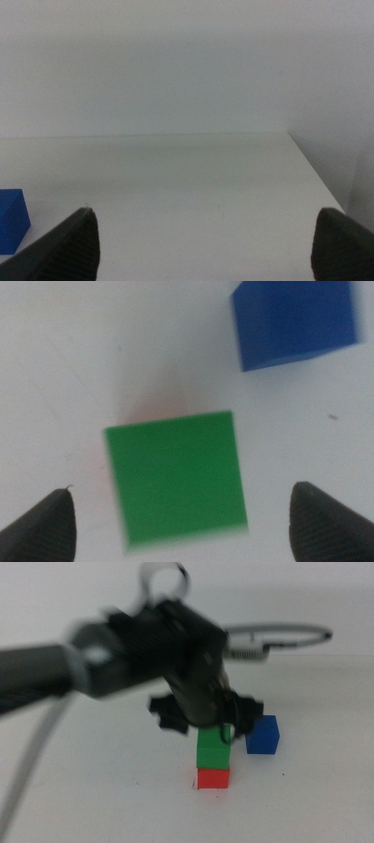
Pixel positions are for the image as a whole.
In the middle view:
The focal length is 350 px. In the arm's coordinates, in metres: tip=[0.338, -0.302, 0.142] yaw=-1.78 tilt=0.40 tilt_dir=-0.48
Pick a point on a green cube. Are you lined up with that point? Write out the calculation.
Green cube: pixel (177, 475)
Spot straight below the gripper: (177, 494)
Gap right in the image ≈ 0.000 m
Gap up in the image ≈ 0.007 m
Image right, in the arm's axes = (cos(yaw), sin(yaw)) = (cos(-1.78), sin(-1.78)) = (-0.208, -0.978)
Image up, in the arm's axes = (-sin(yaw), cos(yaw)) = (0.978, -0.208)
Move = gap right × image right + gap up × image up = 0.000 × (-0.208, -0.978) + 0.007 × (0.978, -0.208) = (0.007, -0.001) m
Goal = tip + move = (0.338, -0.302) + (0.007, -0.001) = (0.345, -0.303) m
Length of the move = √(0.007² + (-0.001)²) = 0.007 m
Lined up (within 0.02 m)? 0.007 < 0.02, so yes
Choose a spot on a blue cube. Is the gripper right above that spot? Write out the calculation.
Blue cube: pixel (294, 320)
Spot straight below the gripper: (177, 494)
Gap right in the image ≈ 0.069 m
Gap up in the image ≈ 0.080 m
Image right, in the arm's axes = (cos(yaw), sin(yaw)) = (cos(-1.78), sin(-1.78)) = (-0.208, -0.978)
Image up, in the arm's axes = (-sin(yaw), cos(yaw)) = (0.978, -0.208)
Move = gap right × image right + gap up × image up = 0.069 × (-0.208, -0.978) + 0.080 × (0.978, -0.208) = (0.064, -0.084) m
Goal = tip + move = (0.338, -0.302) + (0.064, -0.084) = (0.402, -0.386) m
Length of the move = √(0.064² + (-0.084)²) = 0.106 m
Lined up (within 0.02 m)? 0.106 ≥ 0.02, so no
